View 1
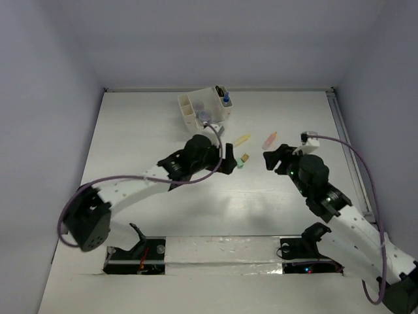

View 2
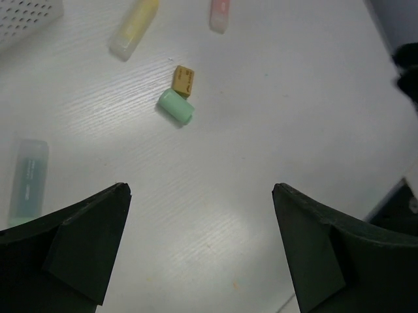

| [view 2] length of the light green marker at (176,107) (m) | 0.042 |
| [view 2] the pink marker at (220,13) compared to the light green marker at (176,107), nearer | light green marker |
